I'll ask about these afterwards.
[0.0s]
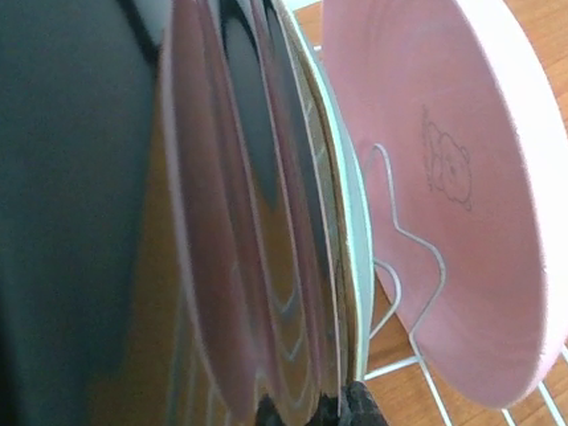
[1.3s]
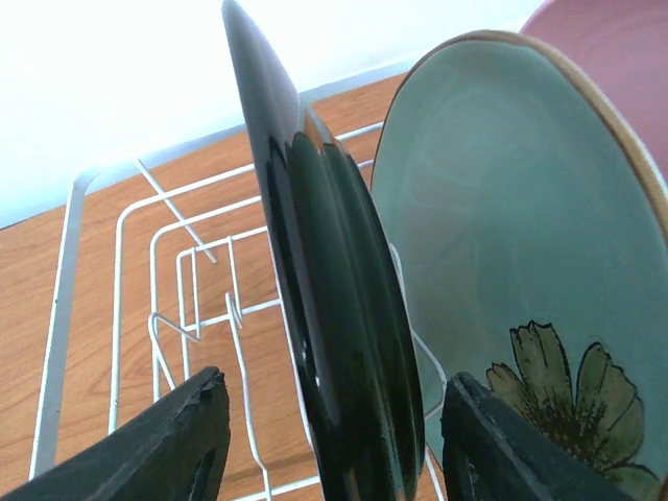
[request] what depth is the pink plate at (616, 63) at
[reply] I'd say 14.3 cm.
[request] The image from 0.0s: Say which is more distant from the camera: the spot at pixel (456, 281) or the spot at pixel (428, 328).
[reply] Looks like the spot at pixel (428, 328).
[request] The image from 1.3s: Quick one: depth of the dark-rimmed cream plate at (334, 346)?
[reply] Approximately 6.7 cm.
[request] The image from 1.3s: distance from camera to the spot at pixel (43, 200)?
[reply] It's about 40.4 cm away.
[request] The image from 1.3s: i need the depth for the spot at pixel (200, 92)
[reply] Looks like 36.7 cm.
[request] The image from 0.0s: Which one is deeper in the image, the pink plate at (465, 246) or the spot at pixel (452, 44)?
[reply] The pink plate at (465, 246) lies farther out.
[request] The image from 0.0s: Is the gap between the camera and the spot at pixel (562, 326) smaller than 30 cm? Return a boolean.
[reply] true
